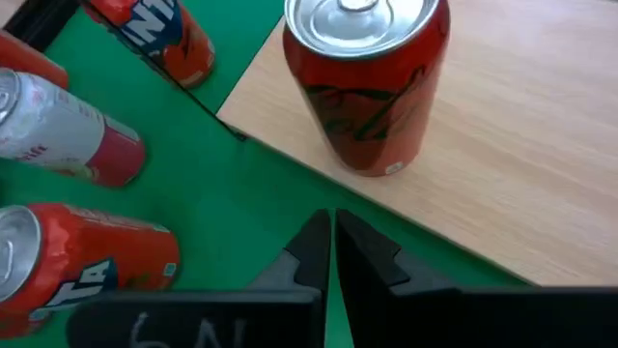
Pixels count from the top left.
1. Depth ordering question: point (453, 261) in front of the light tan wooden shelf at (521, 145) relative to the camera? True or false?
false
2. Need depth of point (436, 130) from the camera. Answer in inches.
approximately 8.4 in
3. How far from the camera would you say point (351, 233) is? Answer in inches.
approximately 3.3 in
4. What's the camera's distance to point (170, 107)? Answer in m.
approximately 0.335 m
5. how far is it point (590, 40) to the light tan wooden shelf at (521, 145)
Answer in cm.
approximately 8.7 cm
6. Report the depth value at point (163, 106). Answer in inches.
approximately 13.3 in
